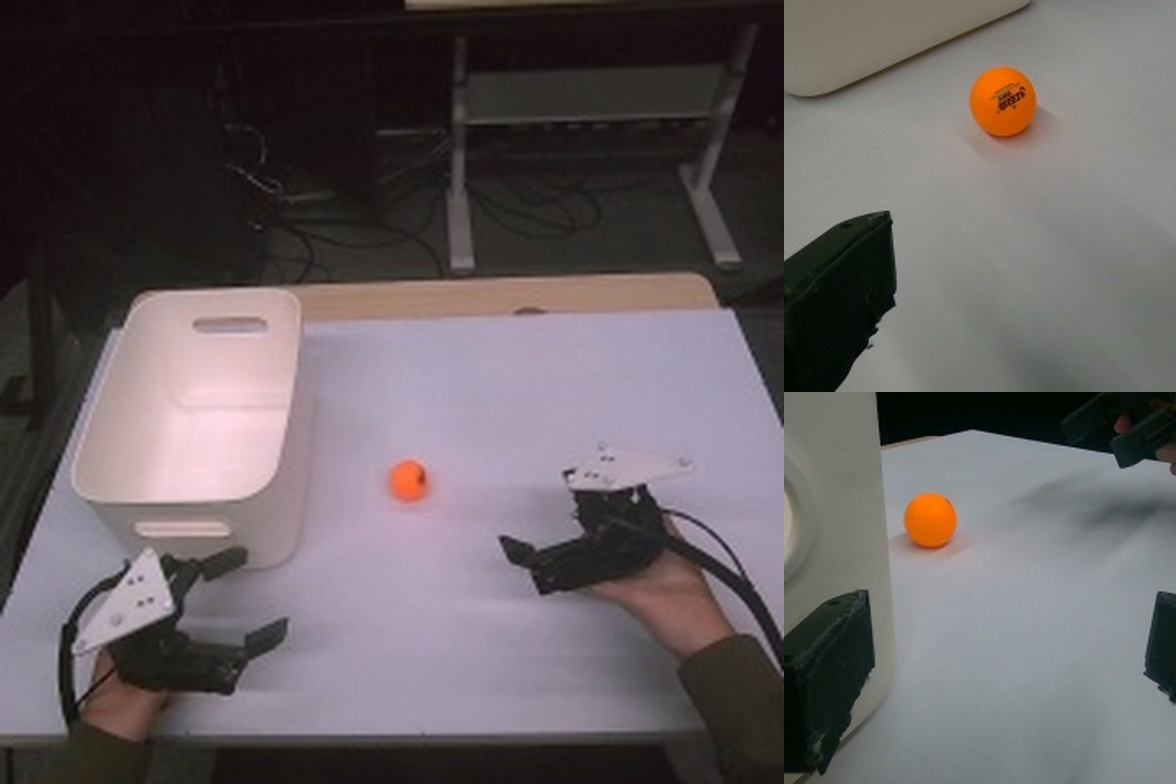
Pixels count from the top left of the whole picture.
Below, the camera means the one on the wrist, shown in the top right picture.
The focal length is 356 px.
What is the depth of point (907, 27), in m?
0.260
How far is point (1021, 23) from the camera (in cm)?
31.7
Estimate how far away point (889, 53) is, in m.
0.262
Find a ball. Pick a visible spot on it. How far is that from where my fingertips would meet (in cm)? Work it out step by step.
Where the fingertips would meet: pixel (1059, 223), depth ≈ 11.2 cm
Ball: pixel (1001, 100), depth ≈ 19.5 cm
Forward = object depth - fingertip depth = 19.5 - 11.2 = 8.3 cm
Right of the fingertips ≈ -2.5 cm
Down from the fingertips ≈ -6.1 cm
Total distance = √(forward² + right² + down²) = √(8.3² + (-2.5)² + (-6.1)²) = 10.6 cm
